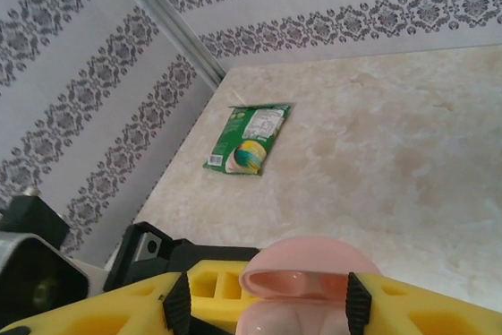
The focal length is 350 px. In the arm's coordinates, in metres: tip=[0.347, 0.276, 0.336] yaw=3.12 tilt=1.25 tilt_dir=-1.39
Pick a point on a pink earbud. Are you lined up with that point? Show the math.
Pink earbud: pixel (276, 331)
Spot straight below the gripper: (310, 317)
Gap right in the picture ≈ -0.011 m
Gap up in the picture ≈ -0.003 m
Picture right, in the arm's axes = (cos(yaw), sin(yaw)) = (cos(3.12), sin(3.12)) = (-1.000, 0.022)
Picture up, in the arm's axes = (-sin(yaw), cos(yaw)) = (-0.022, -1.000)
Move = gap right × picture right + gap up × picture up = -0.011 × (-1.000, 0.022) + (-0.003) × (-0.022, -1.000) = (0.011, 0.003) m
New position = tip + move = (0.347, 0.276) + (0.011, 0.003) = (0.358, 0.279) m
Distance to move = √(0.011² + 0.003²) = 0.011 m
Lined up (within 0.02 m)? 0.011 < 0.02, so yes
